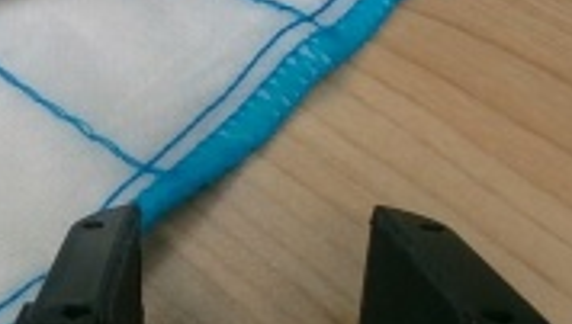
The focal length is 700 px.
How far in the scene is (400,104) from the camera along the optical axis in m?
0.141

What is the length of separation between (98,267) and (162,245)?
0.042 m

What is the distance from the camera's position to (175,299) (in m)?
0.113

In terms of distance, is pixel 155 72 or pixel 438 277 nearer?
pixel 438 277

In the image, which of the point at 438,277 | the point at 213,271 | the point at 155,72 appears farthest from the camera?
the point at 155,72

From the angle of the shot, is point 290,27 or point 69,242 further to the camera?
point 290,27

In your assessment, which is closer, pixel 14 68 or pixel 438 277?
pixel 438 277

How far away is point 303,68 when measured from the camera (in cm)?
14.2

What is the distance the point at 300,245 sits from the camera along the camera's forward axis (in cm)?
12.2

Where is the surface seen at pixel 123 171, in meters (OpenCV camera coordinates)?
(-0.030, 0.002, 0.125)

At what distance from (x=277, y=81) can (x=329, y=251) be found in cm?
3.7

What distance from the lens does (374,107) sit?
0.140 meters

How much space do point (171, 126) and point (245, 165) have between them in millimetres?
16

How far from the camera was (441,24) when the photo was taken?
15.4 centimetres

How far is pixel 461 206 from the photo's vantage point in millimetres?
130

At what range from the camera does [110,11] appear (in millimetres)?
145

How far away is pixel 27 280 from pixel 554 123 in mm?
103

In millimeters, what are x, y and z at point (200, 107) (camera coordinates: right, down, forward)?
(-17, -10, 134)

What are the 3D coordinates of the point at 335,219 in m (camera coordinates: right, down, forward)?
(0.008, 0.010, 0.126)

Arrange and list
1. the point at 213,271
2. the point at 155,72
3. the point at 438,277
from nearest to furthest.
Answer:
the point at 438,277 < the point at 213,271 < the point at 155,72

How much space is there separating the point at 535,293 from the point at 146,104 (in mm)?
77

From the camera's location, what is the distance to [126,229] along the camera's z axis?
88 millimetres

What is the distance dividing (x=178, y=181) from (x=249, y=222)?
1.5cm
